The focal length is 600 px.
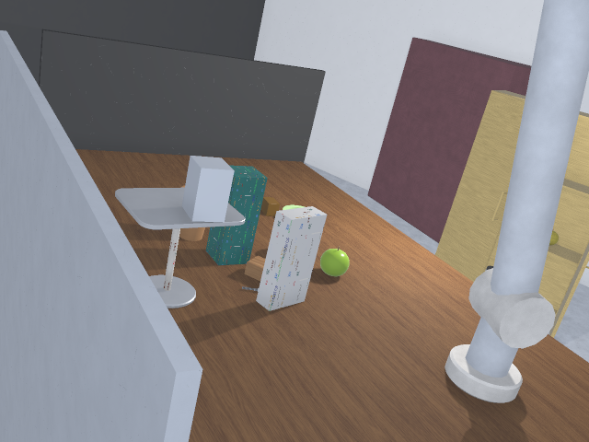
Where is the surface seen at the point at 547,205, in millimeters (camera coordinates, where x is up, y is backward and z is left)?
(22, -907, -374)

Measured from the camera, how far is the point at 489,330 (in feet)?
3.312

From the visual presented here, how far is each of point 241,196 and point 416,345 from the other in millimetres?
445

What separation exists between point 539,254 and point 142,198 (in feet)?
2.144

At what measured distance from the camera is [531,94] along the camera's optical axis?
86.7cm

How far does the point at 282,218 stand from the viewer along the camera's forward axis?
1.073 m

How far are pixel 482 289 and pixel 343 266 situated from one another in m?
0.350

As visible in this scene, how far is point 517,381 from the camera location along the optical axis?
40.58 inches

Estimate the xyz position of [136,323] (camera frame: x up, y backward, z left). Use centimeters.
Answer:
(-8.5, -49.3, 13.2)

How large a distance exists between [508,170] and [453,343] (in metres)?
1.836

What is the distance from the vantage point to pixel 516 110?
2.775m

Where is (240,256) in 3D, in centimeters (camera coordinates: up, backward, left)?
(-7.6, -127.1, 11.5)

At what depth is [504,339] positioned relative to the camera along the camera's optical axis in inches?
38.41

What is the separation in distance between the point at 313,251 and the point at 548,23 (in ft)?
1.802

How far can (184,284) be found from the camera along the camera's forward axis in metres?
1.128

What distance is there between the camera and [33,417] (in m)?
0.997

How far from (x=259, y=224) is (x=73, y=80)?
67.7 centimetres

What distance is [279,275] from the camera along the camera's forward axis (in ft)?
3.613
